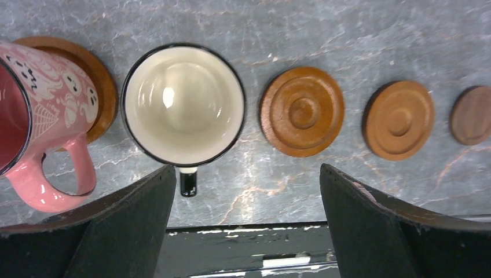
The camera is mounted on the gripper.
In which direction, leftward or rightward from the camera, would a sideways sweep of the pink mug bring it into contact with the black-rimmed white cup?
A: leftward
B: rightward
-> B
After a horizontal flip of the picture, which one should I tell a viewer is the leftmost, the black-rimmed white cup or the pink mug?
A: the black-rimmed white cup
B: the pink mug
-> A
Suppose a sound pulse were emitted from the camera. Which would it hit sooner, the black-rimmed white cup or the pink mug?
A: the black-rimmed white cup
B: the pink mug
-> B
In a camera coordinate system whose z axis points into the scene, would the pink mug sit at a higher z than the black-rimmed white cup?
A: no
B: yes
-> A
